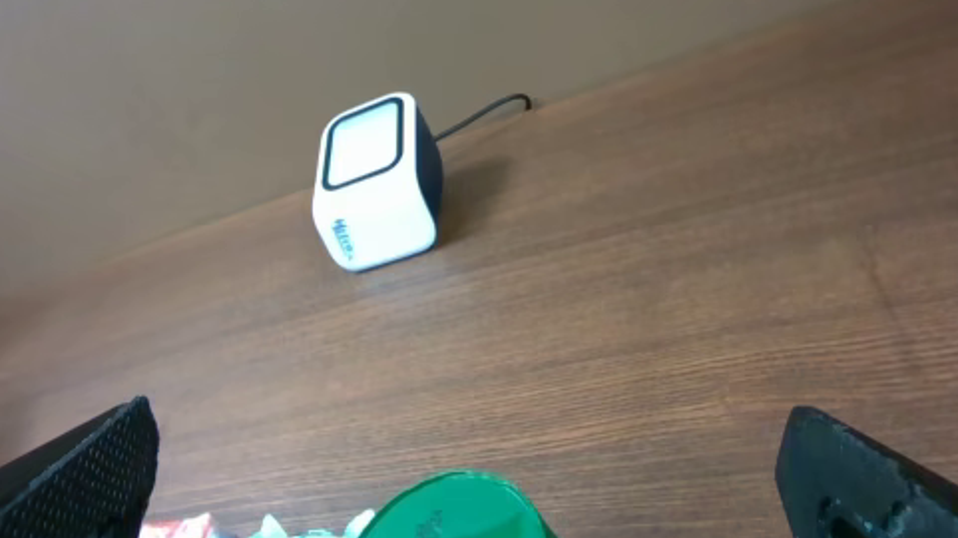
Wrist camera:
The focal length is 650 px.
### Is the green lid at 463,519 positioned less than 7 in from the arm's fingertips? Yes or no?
Yes.

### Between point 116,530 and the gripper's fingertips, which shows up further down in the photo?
Point 116,530.

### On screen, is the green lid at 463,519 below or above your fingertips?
Below.

